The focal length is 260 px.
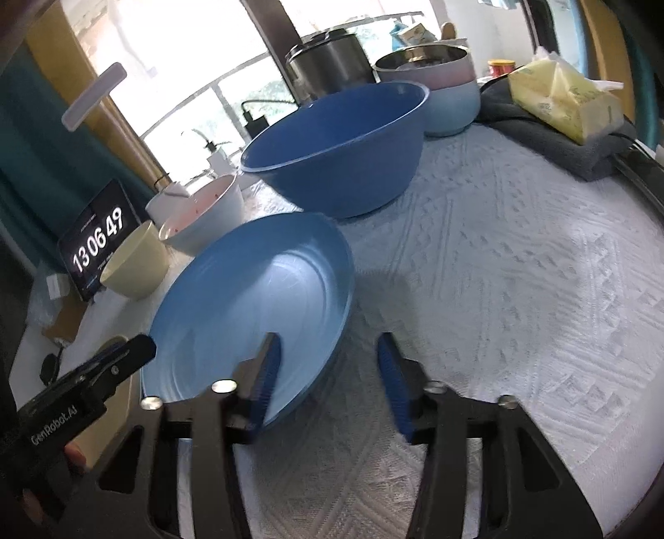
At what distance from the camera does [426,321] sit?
12.9 cm

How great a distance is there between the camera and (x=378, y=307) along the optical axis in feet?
0.49

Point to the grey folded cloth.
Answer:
(552, 133)

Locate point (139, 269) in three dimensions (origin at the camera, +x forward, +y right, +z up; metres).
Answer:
(0.261, -0.241, 0.002)

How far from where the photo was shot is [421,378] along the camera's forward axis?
0.08 metres

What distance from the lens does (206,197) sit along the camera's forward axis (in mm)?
310

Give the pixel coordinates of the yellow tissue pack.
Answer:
(564, 100)

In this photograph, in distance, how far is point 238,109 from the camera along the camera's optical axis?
1.54 meters

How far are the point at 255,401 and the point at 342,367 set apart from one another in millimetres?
68

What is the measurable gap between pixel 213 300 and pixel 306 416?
0.14 m

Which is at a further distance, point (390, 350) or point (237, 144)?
point (237, 144)

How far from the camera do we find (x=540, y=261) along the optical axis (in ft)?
0.37

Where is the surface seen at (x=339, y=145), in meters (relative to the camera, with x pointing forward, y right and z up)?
(0.124, 0.006, 0.066)

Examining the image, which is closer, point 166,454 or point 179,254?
point 166,454

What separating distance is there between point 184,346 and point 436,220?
8.88 inches

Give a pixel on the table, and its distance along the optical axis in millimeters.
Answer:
(518, 265), 121 millimeters

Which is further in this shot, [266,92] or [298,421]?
[266,92]

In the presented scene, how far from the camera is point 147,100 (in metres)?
1.26

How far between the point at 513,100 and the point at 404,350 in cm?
31.3

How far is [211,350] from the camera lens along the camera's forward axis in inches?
6.89
